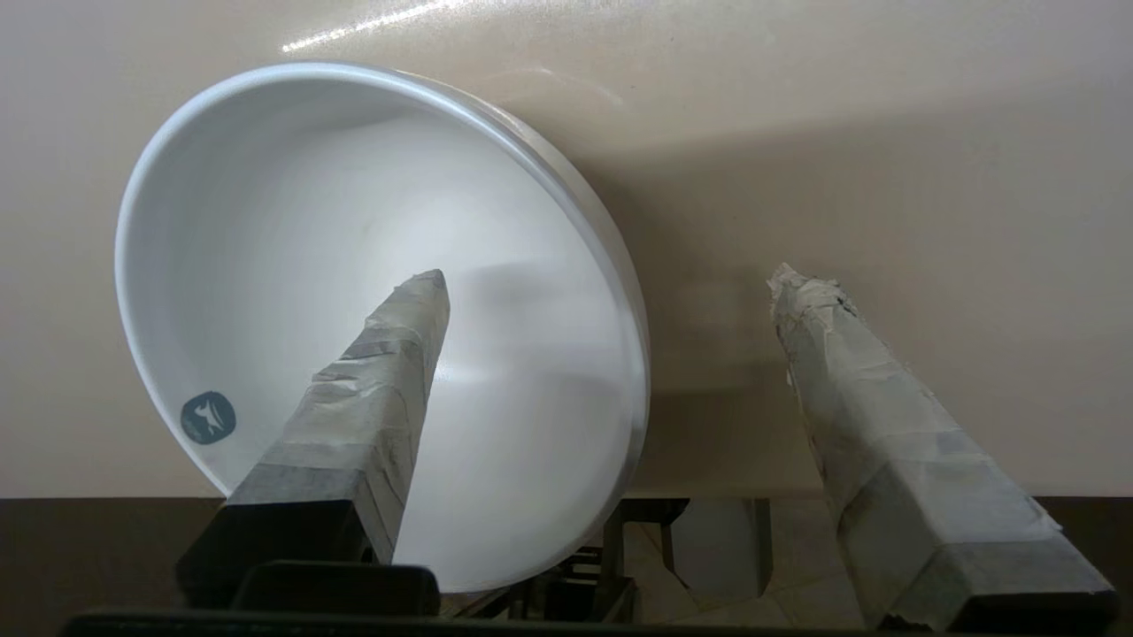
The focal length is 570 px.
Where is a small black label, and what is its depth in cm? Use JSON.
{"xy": [206, 412], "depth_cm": 13.4}
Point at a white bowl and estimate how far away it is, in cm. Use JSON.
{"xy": [332, 178], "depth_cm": 12.5}
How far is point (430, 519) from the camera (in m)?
0.136
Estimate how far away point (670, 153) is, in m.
0.138
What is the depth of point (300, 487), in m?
0.074
